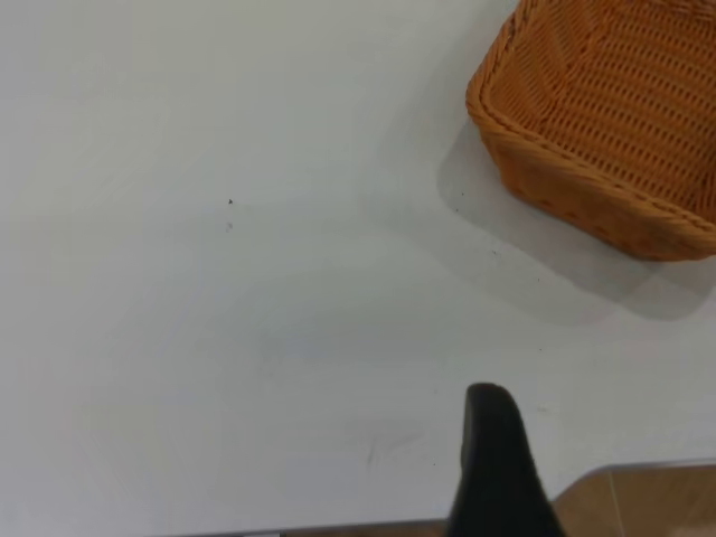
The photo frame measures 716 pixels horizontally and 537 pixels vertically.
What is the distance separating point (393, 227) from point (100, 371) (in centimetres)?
21.8

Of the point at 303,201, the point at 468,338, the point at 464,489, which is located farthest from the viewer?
the point at 303,201

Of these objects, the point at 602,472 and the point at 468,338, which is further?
the point at 468,338

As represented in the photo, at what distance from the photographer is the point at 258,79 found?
0.553 meters

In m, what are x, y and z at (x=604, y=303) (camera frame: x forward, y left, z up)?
(0.461, -0.160, -0.018)

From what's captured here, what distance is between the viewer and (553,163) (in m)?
0.400

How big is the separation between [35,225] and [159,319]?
12.2 centimetres

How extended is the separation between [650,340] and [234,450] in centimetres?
27.4

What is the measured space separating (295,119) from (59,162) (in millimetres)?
179

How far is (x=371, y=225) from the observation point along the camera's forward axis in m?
0.490

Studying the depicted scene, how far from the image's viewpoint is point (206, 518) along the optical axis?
1.311 ft

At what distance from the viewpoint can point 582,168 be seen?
39.5cm

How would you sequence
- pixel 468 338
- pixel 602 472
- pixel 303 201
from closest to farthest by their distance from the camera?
1. pixel 602 472
2. pixel 468 338
3. pixel 303 201

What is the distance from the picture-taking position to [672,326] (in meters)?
0.454

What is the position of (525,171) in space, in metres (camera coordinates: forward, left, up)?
(0.440, -0.102, 0.068)

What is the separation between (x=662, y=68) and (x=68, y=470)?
50.8 centimetres

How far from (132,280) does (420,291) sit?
19.7cm

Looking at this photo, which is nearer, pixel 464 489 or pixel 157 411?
pixel 464 489

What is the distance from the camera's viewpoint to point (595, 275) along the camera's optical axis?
1.544 feet

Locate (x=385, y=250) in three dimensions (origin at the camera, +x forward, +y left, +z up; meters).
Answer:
(0.481, -0.014, 0.019)

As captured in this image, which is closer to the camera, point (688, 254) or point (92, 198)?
point (688, 254)

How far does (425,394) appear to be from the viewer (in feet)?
1.419

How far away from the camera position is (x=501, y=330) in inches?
17.81
